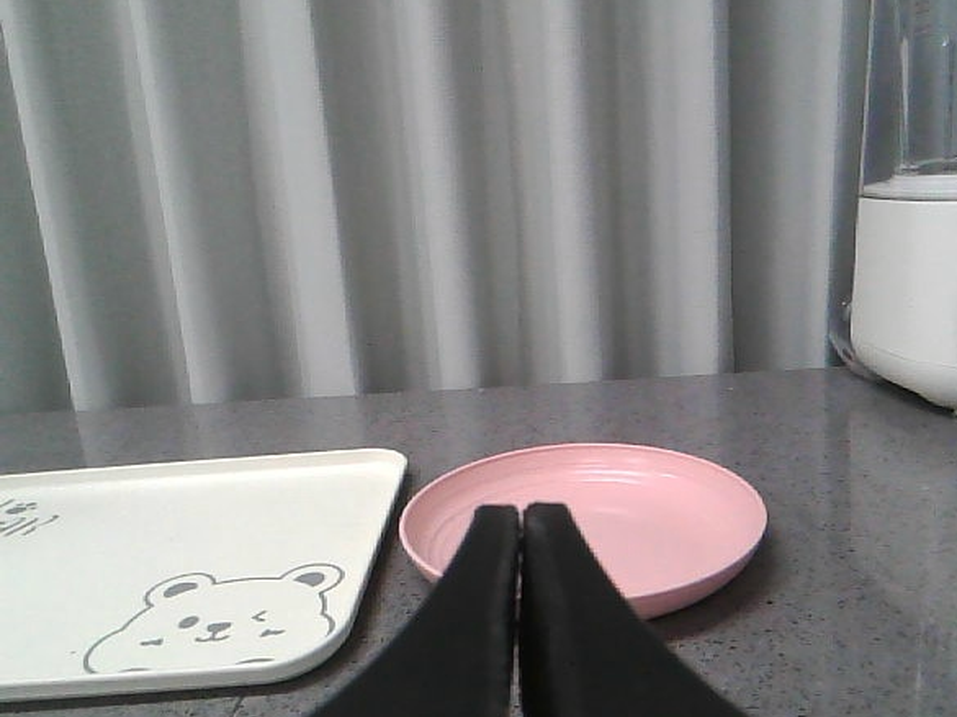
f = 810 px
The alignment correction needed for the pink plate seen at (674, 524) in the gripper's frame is 0.09 metres right and 0.18 metres down.
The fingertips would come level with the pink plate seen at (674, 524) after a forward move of 0.29 metres.
